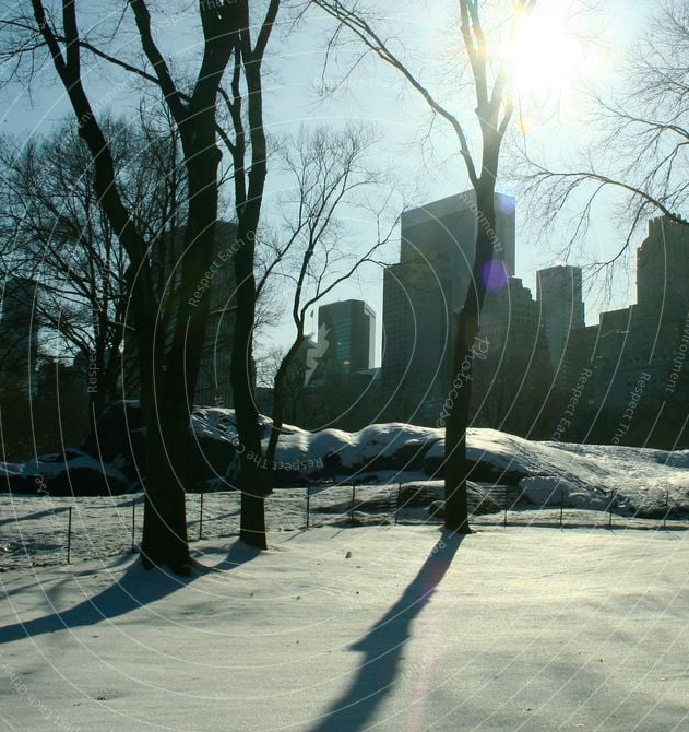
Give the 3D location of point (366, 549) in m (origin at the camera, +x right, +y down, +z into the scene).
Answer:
(0.38, 3.16, 13.50)

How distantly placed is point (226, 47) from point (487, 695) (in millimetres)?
9890

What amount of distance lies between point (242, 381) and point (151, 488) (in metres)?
3.63

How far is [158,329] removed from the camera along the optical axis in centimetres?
1127

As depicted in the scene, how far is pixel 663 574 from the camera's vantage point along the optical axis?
1007 cm

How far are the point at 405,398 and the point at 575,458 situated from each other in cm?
2842

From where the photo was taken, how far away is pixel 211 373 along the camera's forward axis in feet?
115

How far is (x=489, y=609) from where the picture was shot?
794cm

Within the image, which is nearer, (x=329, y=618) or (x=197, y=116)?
(x=329, y=618)

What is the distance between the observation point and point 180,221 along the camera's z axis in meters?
22.6

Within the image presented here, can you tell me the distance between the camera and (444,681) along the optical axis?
5.18 metres

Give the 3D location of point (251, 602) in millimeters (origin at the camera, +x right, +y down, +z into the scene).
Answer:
(-1050, 2674, 8783)

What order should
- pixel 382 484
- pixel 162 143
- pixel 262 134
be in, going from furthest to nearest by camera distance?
pixel 382 484, pixel 162 143, pixel 262 134

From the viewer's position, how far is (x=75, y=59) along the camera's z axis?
10.7 m

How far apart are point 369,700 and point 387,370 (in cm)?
3272

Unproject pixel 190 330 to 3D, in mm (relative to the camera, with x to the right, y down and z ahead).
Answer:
(-2164, -498, 10965)

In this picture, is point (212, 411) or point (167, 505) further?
point (212, 411)

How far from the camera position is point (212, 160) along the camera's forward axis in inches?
447

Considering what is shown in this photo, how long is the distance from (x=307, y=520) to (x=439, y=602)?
7.84 meters

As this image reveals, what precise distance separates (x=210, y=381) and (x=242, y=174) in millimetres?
21019

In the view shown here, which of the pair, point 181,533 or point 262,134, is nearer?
point 181,533

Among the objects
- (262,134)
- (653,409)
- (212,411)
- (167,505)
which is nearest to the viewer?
(167,505)

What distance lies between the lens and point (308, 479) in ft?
77.2
